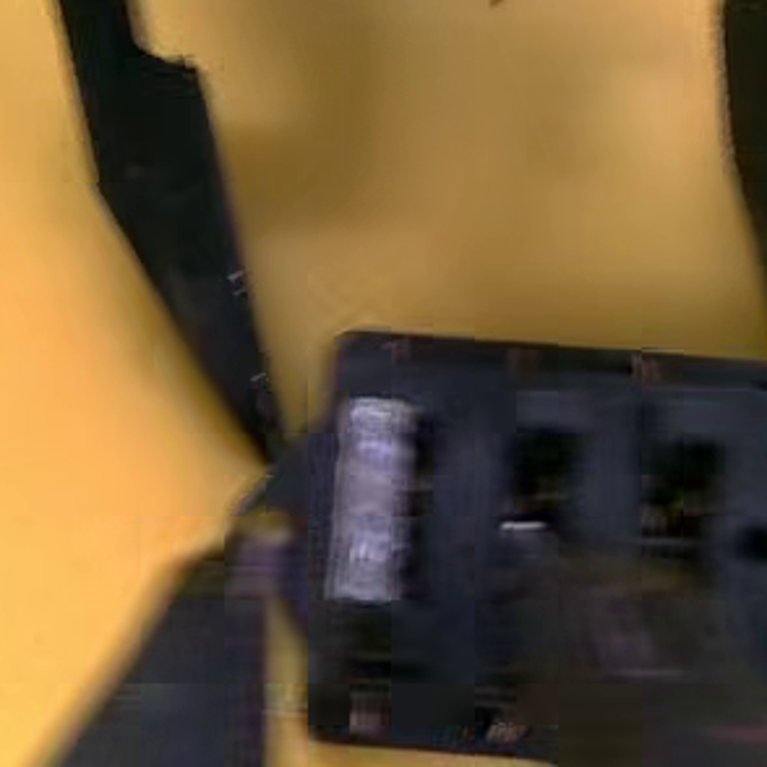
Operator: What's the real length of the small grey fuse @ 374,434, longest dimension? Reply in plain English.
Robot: Around 2.4 cm, longest side.
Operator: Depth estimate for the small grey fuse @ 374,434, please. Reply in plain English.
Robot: Estimated at 12.1 cm.
